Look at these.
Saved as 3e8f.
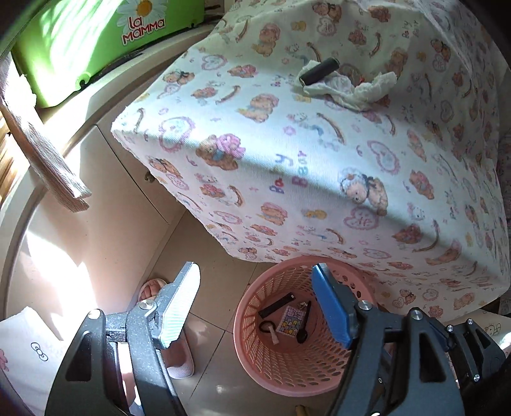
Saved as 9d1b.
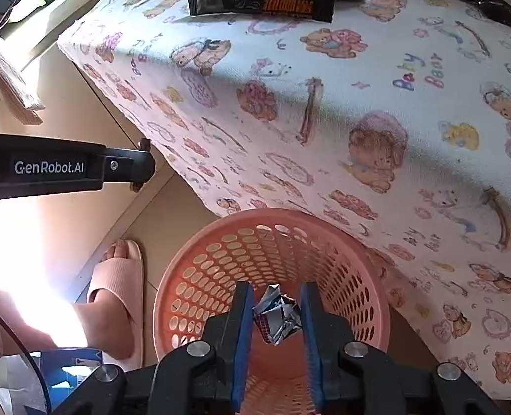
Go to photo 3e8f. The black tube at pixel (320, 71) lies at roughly 15.1 cm from the camera.
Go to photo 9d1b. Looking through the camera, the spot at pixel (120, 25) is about 20.2 cm away.
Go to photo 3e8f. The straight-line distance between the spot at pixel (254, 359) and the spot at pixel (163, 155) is 32.1 cm.
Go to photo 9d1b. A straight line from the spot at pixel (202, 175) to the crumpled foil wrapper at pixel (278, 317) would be 27.5 cm long.
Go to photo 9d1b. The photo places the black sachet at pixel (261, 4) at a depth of 15.6 cm.
